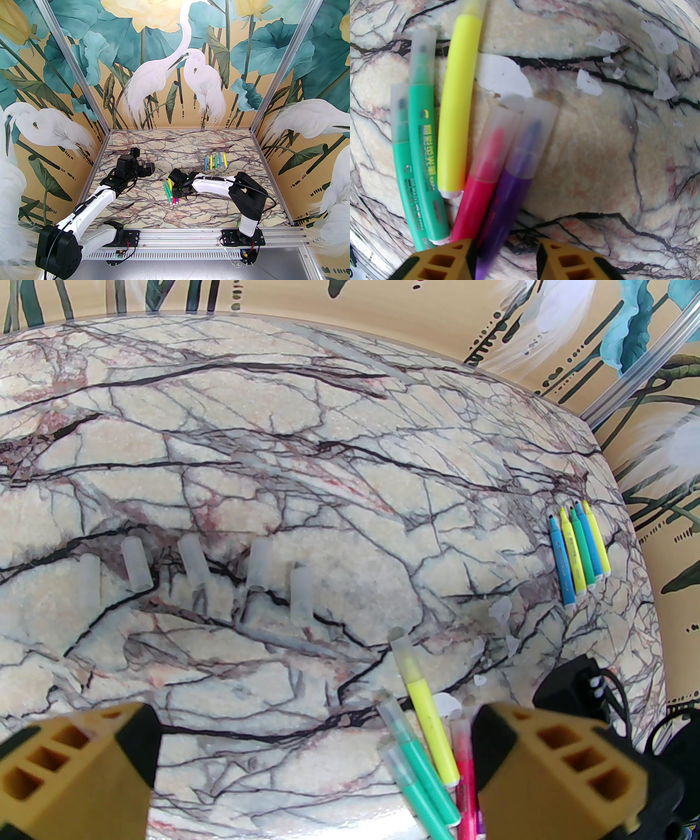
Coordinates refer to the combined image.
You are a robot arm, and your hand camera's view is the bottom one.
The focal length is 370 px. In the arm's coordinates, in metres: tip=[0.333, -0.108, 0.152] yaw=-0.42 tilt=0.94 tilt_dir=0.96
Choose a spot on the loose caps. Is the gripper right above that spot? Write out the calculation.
Loose caps: at (137, 564)
Spot straight below the gripper: (243, 712)
Error right in the image ≈ -0.078 m
Error up in the image ≈ 0.091 m
Image right, in the arm's axes = (cos(yaw), sin(yaw)) = (cos(-0.42), sin(-0.42)) = (0.913, -0.408)
Image up, in the arm's axes = (-sin(yaw), cos(yaw)) = (0.408, 0.913)
Move = error right * image right + error up * image up = -0.078 * (0.913, -0.408) + 0.091 * (0.408, 0.913) = (-0.034, 0.115) m
Target = tip + move = (0.333, -0.108) + (-0.034, 0.115) = (0.299, 0.007) m
Distance to move = sqrt((-0.034)^2 + 0.115^2) = 0.120 m
Lined up (within 0.02 m)? 0.120 >= 0.02, so no
